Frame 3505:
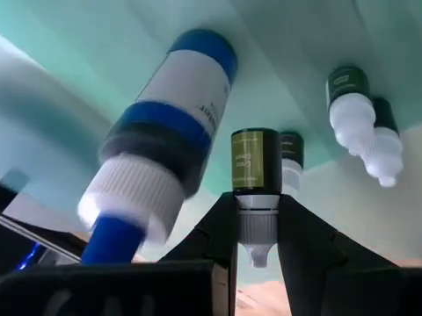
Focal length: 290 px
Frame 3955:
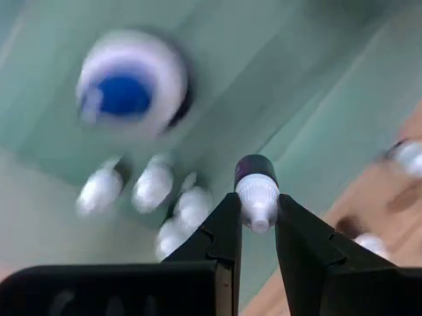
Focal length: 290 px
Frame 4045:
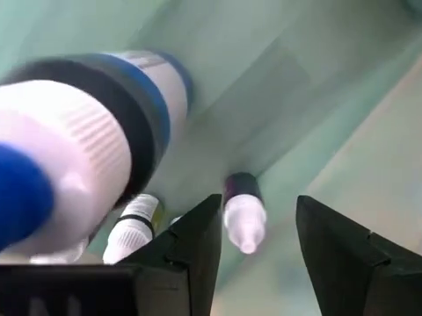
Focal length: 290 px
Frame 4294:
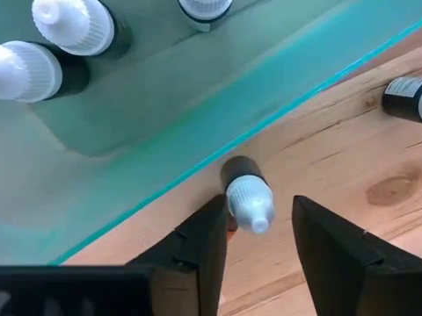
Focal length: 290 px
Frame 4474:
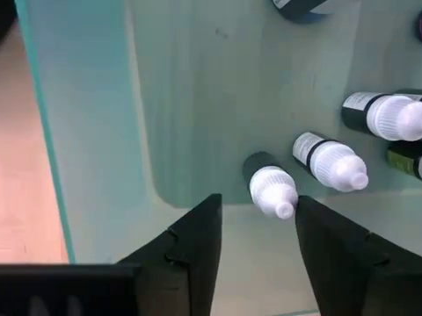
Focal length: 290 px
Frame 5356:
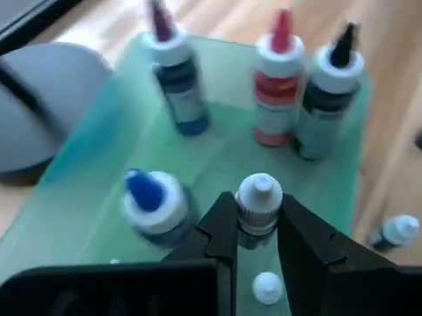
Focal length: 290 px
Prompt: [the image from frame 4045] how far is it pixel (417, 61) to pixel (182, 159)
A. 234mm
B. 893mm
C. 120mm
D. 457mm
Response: C

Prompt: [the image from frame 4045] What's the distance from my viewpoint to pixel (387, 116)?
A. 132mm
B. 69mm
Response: A

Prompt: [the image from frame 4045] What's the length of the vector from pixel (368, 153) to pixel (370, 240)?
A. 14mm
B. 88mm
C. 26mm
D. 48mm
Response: B

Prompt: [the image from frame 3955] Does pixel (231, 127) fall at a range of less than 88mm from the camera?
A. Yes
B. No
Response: B

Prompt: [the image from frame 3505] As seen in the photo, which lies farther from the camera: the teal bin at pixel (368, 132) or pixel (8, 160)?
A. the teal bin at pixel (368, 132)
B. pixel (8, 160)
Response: B

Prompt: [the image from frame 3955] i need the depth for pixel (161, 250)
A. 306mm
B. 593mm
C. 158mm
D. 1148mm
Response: C

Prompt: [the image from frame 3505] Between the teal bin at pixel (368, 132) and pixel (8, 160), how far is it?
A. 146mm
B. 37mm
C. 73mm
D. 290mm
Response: D

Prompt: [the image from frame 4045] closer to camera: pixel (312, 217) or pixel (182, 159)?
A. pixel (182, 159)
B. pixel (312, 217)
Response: B

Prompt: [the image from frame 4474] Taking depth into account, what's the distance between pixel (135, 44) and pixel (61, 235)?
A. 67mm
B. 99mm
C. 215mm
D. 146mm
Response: B

